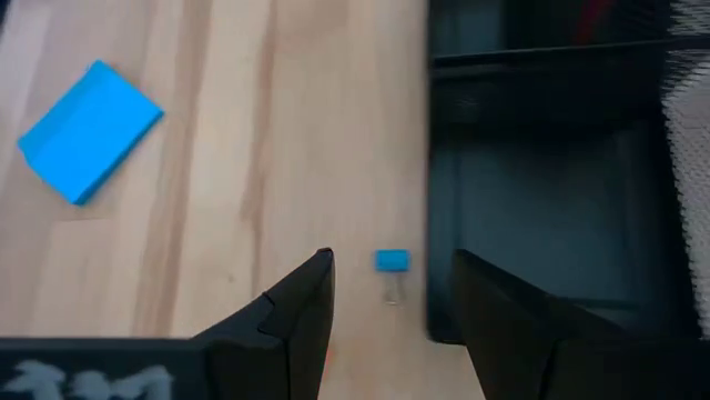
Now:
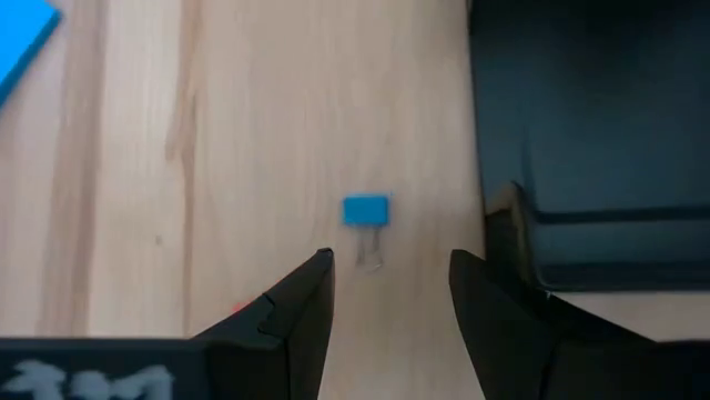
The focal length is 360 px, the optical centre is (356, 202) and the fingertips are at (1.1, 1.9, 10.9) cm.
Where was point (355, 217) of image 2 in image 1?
[384, 265]
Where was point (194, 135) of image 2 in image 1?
[262, 202]
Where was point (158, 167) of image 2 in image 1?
[233, 223]
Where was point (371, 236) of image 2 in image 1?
[395, 280]
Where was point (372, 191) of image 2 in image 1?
[393, 248]
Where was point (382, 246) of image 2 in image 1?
[402, 288]
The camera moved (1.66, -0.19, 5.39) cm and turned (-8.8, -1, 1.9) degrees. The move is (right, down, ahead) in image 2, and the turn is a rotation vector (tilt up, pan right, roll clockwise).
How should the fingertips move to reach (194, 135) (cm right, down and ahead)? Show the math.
In image 1: (262, 202)
Lens distortion: small
With the camera's turn undone = (262, 202) rotated by (8.8, 1, -1.9) degrees = (267, 149)
Shift in x = 267 - 194 = 73 px
Pixels from centre = 267 - 356 = -89 px
Depth = (focal length × move right - pixels from centre × move ahead) / shift = (360 × 1.66 - (-89) × 5.39) / 73 = (597.6 - (-479.71)) / 73 = 1077.31 / 73 = 14.8 cm
Right of the camera = (x - centre x) × depth / focal length = (194 - 356) × 14.8 / 360 = -6.7 cm
Down from the camera = (y - centre y) × depth / focal length = (135 - 202) × 14.8 / 360 = -2.8 cm
From the fingertips = (right, down, depth) - fingertips = (-6.7, -2.8, 14.8) - (1.1, 1.9, 10.9) = (-7.8, -4.7, 3.9) cm
Between the fingers? no
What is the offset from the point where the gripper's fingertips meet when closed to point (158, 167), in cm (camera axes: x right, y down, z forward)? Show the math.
In image 1: (233, 223)
Lens distortion: small
With the camera's turn undone = (233, 223) rotated by (8.8, 1, -1.9) degrees = (240, 172)
Shift in x = 240 - 158 = 82 px
Pixels from centre = 240 - 356 = -116 px
Depth = (focal length × move right - pixels from centre × move ahead) / shift = (360 × 1.66 - (-116) × 5.39) / 82 = (597.6 - (-625.24)) / 82 = 1222.84 / 82 = 14.9 cm
Right of the camera = (x - centre x) × depth / focal length = (158 - 356) × 14.9 / 360 = -8.2 cm
Down from the camera = (y - centre y) × depth / focal length = (167 - 202) × 14.9 / 360 = -1.4 cm
From the fingertips = (right, down, depth) - fingertips = (-8.2, -1.4, 14.9) - (1.1, 1.9, 10.9) = (-9.3, -3.3, 4.0) cm
Between the fingers? no
